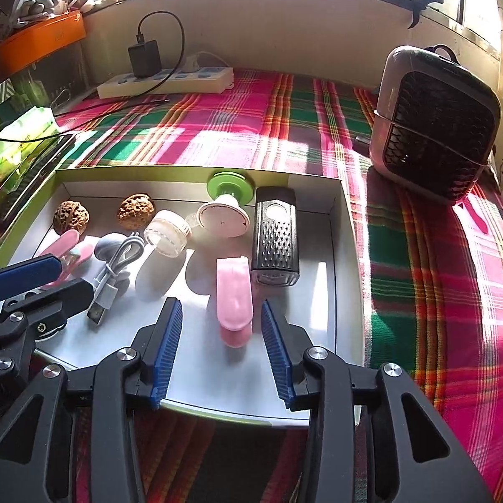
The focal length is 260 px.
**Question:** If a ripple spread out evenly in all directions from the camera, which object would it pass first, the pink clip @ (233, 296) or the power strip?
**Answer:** the pink clip

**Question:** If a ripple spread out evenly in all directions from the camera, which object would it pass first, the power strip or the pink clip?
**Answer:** the pink clip

